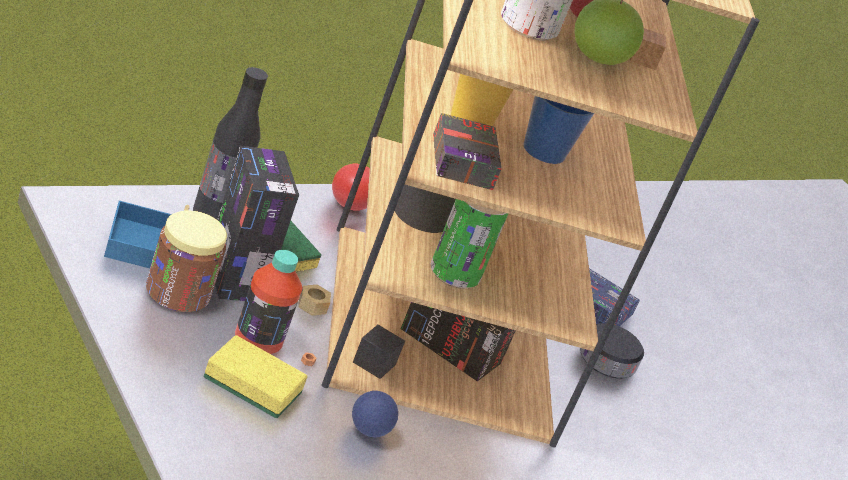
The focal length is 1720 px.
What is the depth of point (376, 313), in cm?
230.6
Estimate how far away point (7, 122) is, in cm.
359.0
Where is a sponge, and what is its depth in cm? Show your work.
Location: (255, 376)
Edge pixels: (215, 353), (295, 398)
Size in the image = √((295 − 215)² + (398 − 353)²) = 92 px
Physical size ≈ 11.2 cm
Distance from the camera = focal length × physical size ÷ size in the image = 1720 × 11.2 ÷ 92 = 209.4 cm
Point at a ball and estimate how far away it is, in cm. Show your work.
Location: (375, 413)
Edge pixels: (352, 413), (397, 413)
Size in the image = 397 − 352 = 45 px
Physical size ≈ 5.4 cm
Distance from the camera = focal length × physical size ÷ size in the image = 1720 × 5.4 ÷ 45 = 206.4 cm
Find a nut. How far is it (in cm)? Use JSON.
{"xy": [314, 300], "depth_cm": 226.3}
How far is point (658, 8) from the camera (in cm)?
222.8
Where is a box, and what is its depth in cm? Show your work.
Location: (254, 217)
Edge pixels: (229, 299), (275, 150)
Size in the image = √((275 − 229)² + (299 − 150)²) = 156 px
Physical size ≈ 20.3 cm
Distance from the camera = focal length × physical size ÷ size in the image = 1720 × 20.3 ÷ 156 = 223.8 cm
